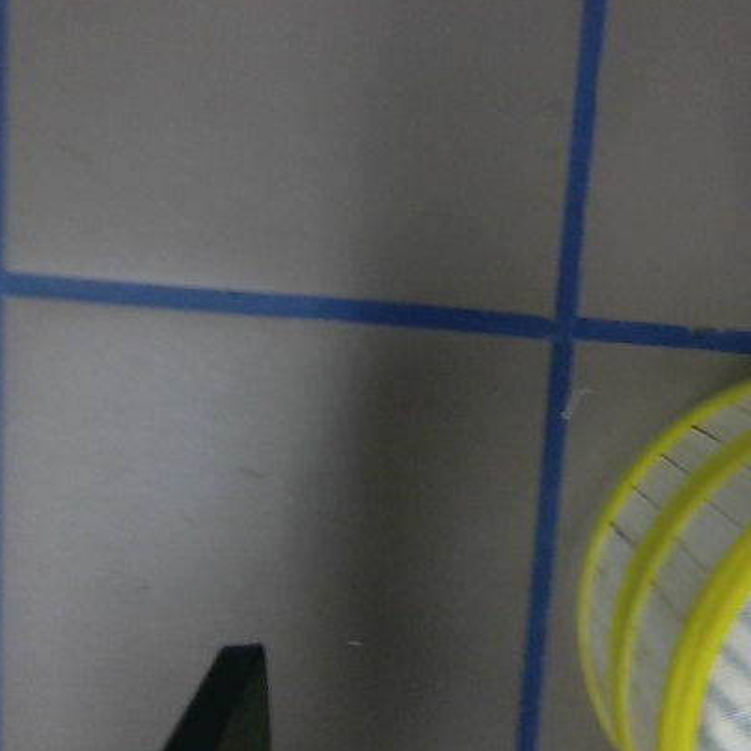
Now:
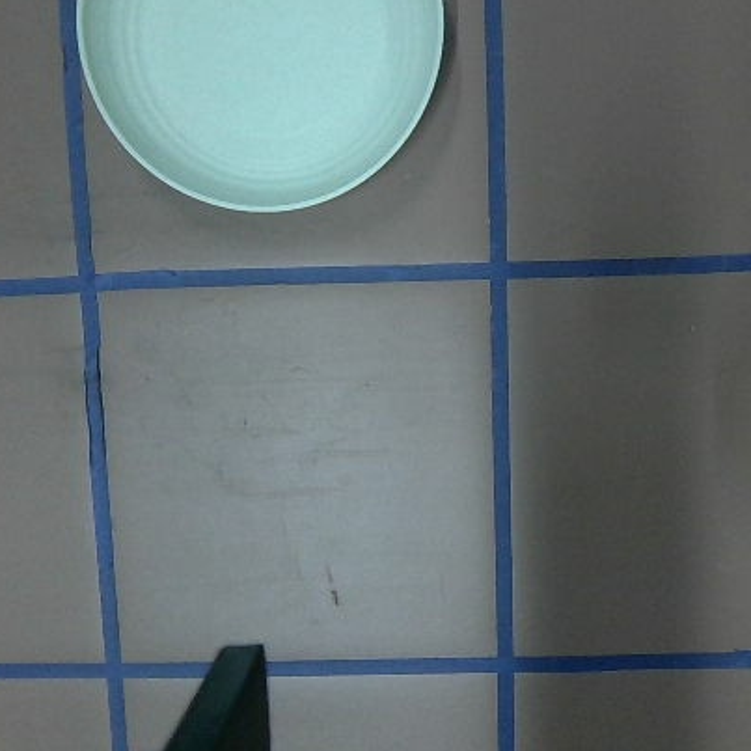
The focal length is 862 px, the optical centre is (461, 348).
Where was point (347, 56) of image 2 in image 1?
out of view
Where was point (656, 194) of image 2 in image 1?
[222, 204]
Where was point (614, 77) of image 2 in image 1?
[172, 36]
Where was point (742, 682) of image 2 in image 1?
out of view
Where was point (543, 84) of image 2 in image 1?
[71, 33]
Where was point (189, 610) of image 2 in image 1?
out of view
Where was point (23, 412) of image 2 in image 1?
out of view
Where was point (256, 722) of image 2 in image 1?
on the gripper
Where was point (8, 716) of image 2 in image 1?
out of view
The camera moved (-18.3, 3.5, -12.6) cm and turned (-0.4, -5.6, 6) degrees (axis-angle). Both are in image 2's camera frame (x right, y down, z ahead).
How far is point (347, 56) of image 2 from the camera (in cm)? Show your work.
Match in image 1: out of view, so can't triangulate
Estimated depth ≈ 48.7 cm
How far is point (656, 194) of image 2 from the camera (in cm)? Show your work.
Match in image 1: (222, 204)
Lens distortion: small
Without the rotation = (222, 204) rotated by (0.4, 5.6, -6) degrees = (297, 222)
Disparity in x = 297 − 656 = -359 px
Pixels from centre = 297 − 461 = -164 px
Depth = (focal length × move right − pixels from centre × move ahead) ÷ disparity = (862 × (-18.3) − (-164) × (-12.6)) ÷ (-359) = (-15774.6 − 2066.4) ÷ (-359) = -17841 ÷ (-359) = 49.7 cm
